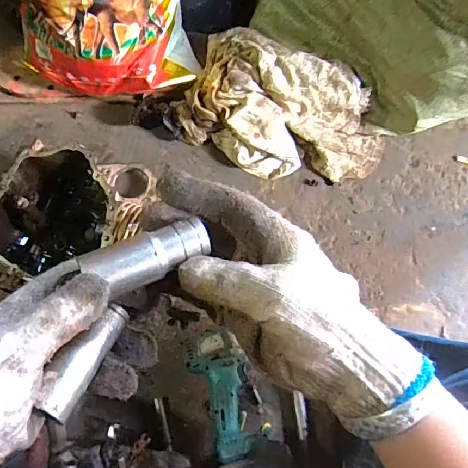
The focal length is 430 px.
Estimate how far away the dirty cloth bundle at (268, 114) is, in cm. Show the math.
Edge pixels: (188, 89), (380, 161)
True size ≈ 37.7 cm
Apparent size = √((380 − 188)² + (161 − 89)²) = 205 px
Distance from the camera = focal length × true size ÷ apparent size = 430 × 37.7 ÷ 205 = 79.1 cm
